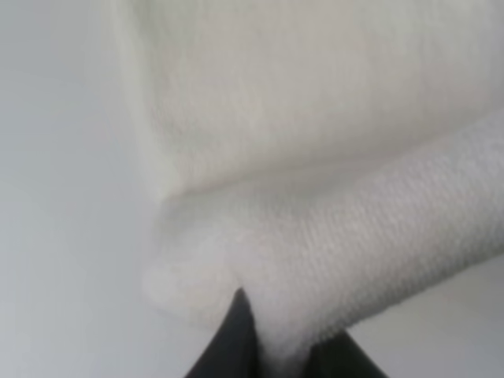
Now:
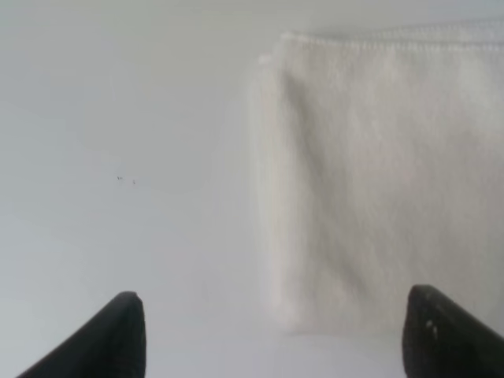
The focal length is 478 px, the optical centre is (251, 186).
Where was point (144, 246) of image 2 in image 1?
[25, 142]
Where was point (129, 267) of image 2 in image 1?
[12, 166]
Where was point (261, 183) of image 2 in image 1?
[143, 57]
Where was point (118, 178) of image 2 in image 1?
out of view
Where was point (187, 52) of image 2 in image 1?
out of view
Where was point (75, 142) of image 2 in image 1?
out of view
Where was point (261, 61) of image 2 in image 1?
out of view
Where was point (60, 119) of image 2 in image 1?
out of view
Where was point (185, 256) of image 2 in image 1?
[72, 148]
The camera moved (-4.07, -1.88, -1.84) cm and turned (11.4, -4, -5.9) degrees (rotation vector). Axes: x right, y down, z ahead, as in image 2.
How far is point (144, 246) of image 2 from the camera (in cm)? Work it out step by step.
Same point in image 1: (25, 142)
Lens distortion: small
Without the rotation = (25, 142) rotated by (-11.4, 4, 5.9) degrees = (66, 217)
Shift in x = 66 − 144 = -78 px
Pixels from centre = 66 − 251 = -185 px
Depth = (focal length × move right − pixels from centre × move ahead) / shift = (478 × (-4.07) − (-185) × (-1.84)) / (-78) = (-1945.46 − 340.4) / (-78) = -2285.86 / (-78) = 29.3 cm
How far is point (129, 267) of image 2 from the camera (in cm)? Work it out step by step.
Same point in image 1: (12, 166)
Lens distortion: small
Without the rotation = (12, 166) rotated by (-11.4, 4, 5.9) degrees = (49, 238)
Shift in x = 49 − 129 = -80 px
Pixels from centre = 49 − 251 = -202 px
Depth = (focal length × move right − pixels from centre × move ahead) / shift = (478 × (-4.07) − (-202) × (-1.84)) / (-80) = (-1945.46 − 371.68) / (-80) = -2317.14 / (-80) = 29.0 cm
